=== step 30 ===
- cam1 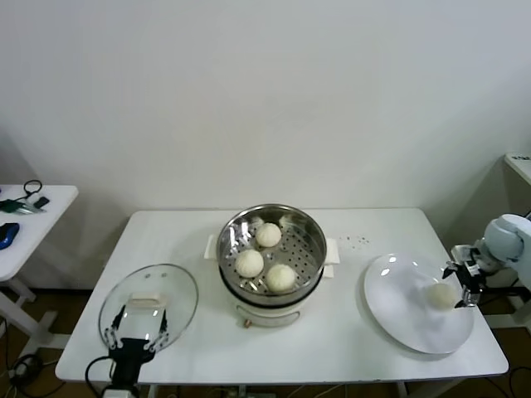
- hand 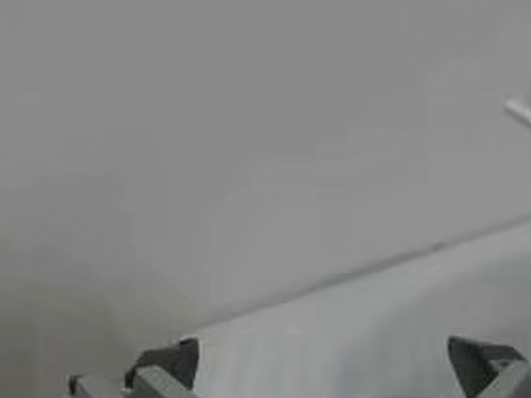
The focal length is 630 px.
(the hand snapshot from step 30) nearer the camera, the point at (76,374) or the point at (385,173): point at (385,173)
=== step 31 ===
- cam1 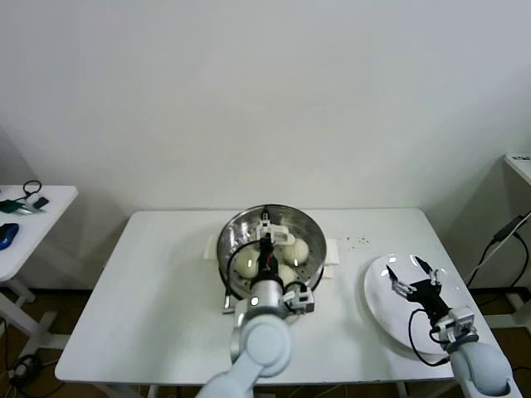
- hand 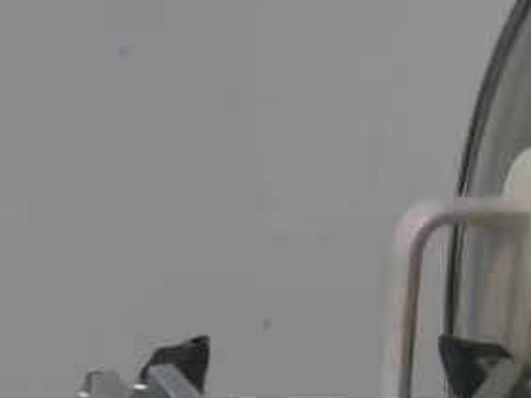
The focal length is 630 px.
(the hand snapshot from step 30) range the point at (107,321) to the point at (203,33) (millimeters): 370
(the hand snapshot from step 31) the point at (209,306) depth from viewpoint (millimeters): 549
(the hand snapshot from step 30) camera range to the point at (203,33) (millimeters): 678
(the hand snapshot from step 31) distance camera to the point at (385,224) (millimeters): 538
